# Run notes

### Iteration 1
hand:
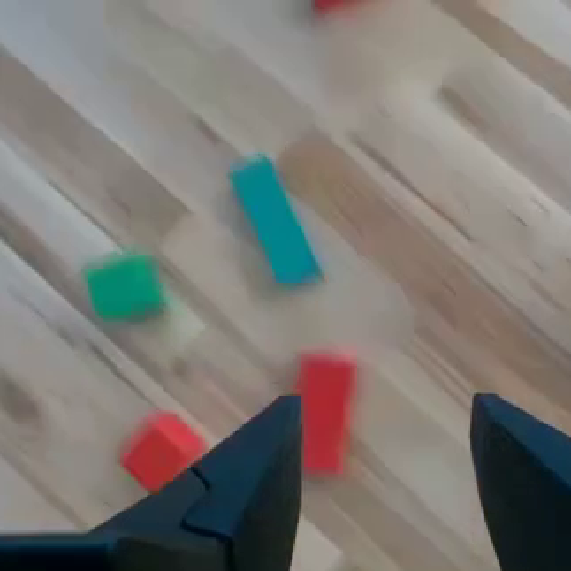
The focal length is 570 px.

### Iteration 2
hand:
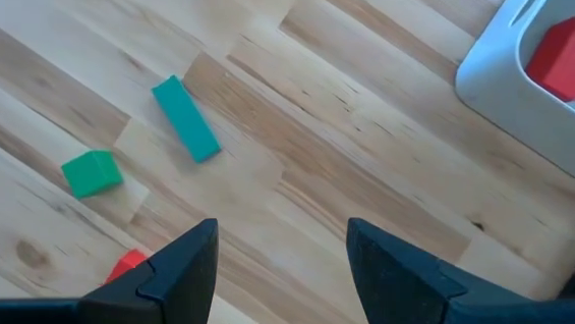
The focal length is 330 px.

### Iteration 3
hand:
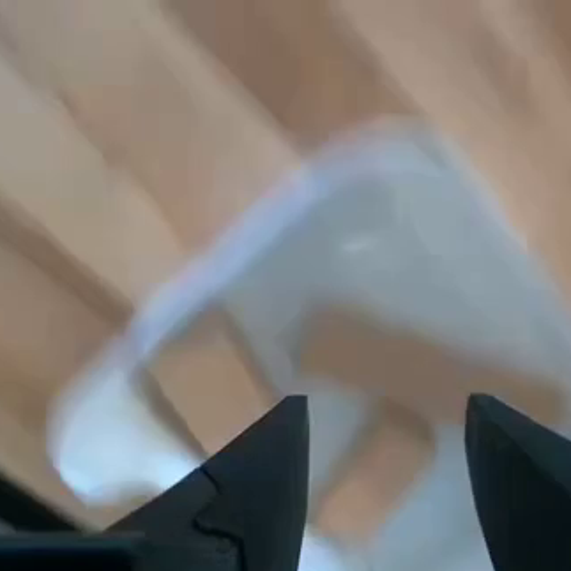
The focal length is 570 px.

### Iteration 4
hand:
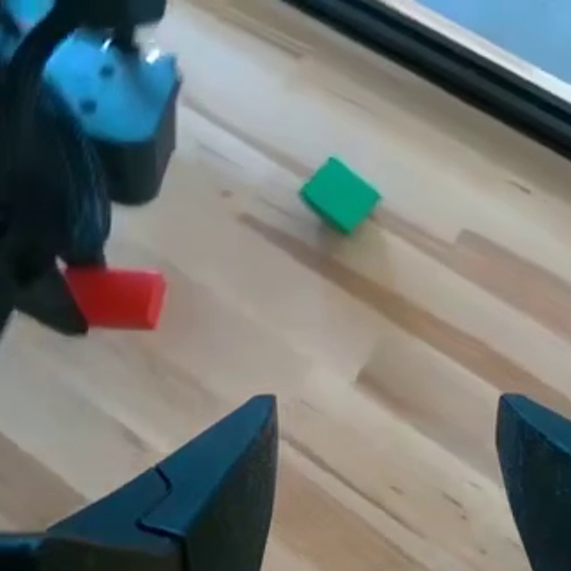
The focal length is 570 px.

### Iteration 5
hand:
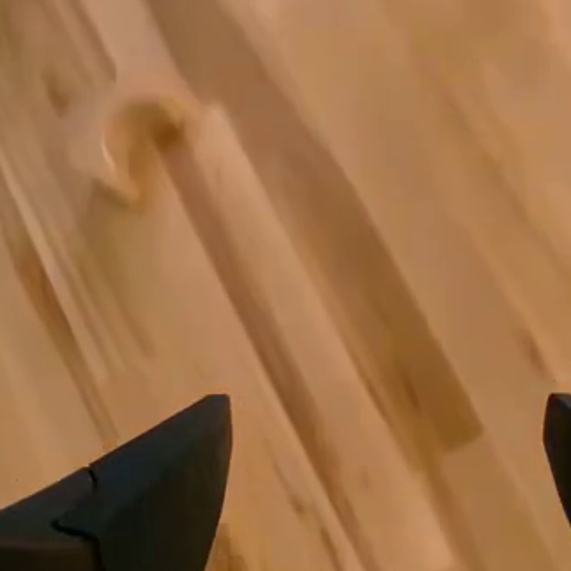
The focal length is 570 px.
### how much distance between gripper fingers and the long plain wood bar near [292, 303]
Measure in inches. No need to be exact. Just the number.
8

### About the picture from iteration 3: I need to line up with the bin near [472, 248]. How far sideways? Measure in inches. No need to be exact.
2 to the right

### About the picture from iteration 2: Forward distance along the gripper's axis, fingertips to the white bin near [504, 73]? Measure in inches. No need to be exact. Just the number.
5

